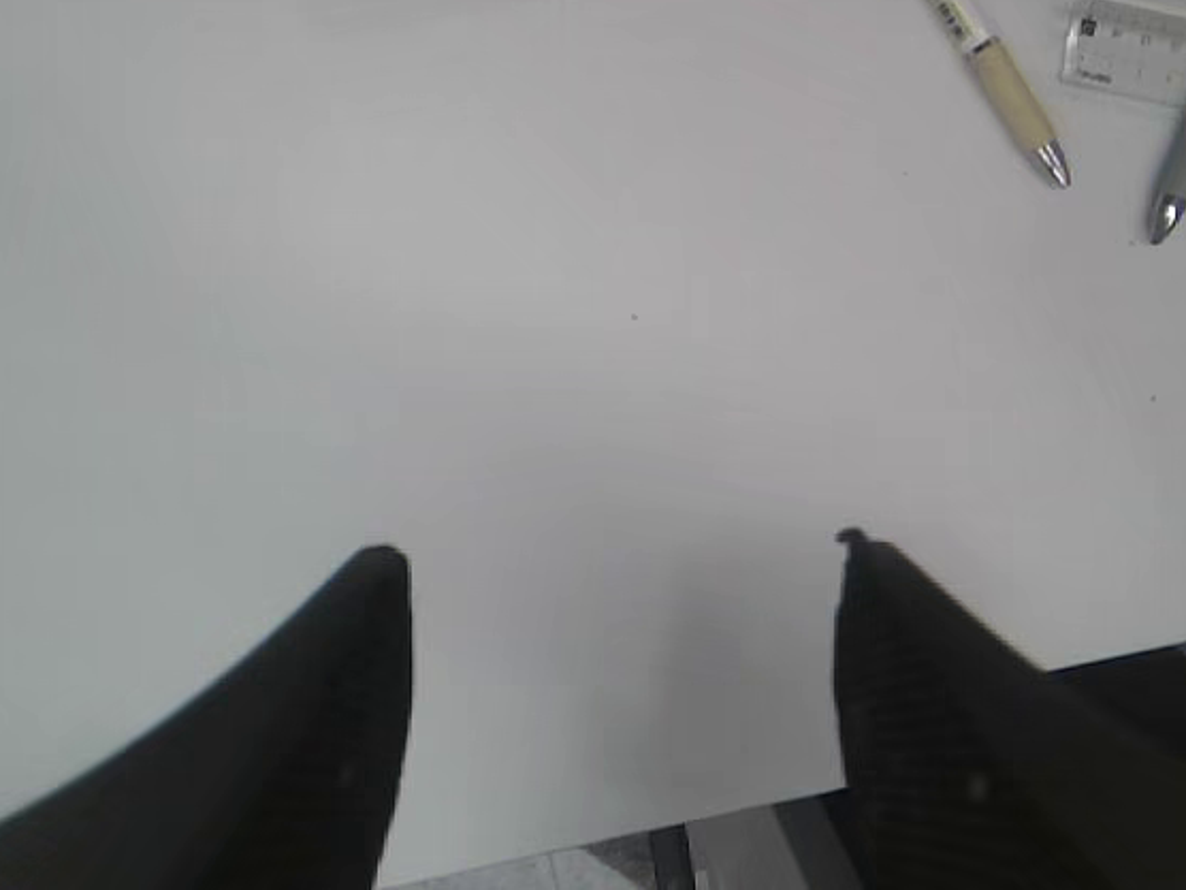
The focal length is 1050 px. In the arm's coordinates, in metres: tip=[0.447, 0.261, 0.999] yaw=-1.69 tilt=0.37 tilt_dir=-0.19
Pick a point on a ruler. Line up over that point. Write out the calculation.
Ruler: at (1131, 52)
Where the gripper would land: (597, 436)
Error right in the picture ≈ 0.179 m
Error up in the picture ≈ 0.130 m
Picture right, in the arm's axes = (cos(yaw), sin(yaw)) = (cos(-1.69), sin(-1.69)) = (-0.119, -0.993)
Picture up, in the arm's axes = (-sin(yaw), cos(yaw)) = (0.993, -0.119)
Move = error right × picture right + error up × picture up = 0.179 × (-0.119, -0.993) + 0.130 × (0.993, -0.119) = (0.108, -0.193) m
Target = tip + move = (0.447, 0.261) + (0.108, -0.193) = (0.555, 0.068) m
Distance to move = √(0.108² + (-0.193)²) = 0.221 m
Already lined up (within 0.02 m)? 0.221 ≥ 0.02, so no
